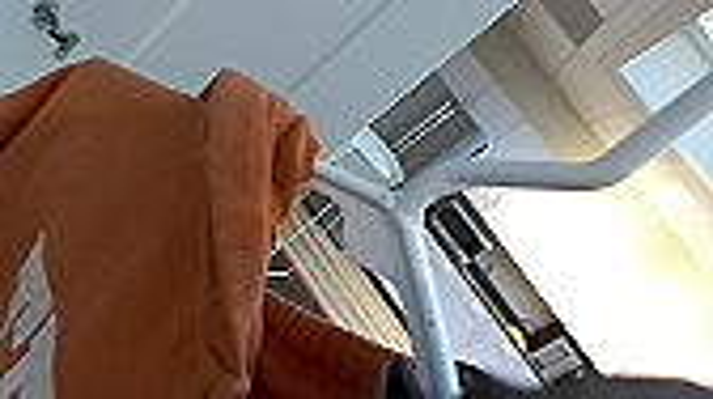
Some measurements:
range to pixel [456, 23]: 0.465 m.
viewer distance to pixel [328, 103]: 0.503 m.
pixel [320, 108] distance to camera: 0.505 m.
pixel [286, 19] depth (from camera): 0.461 m.
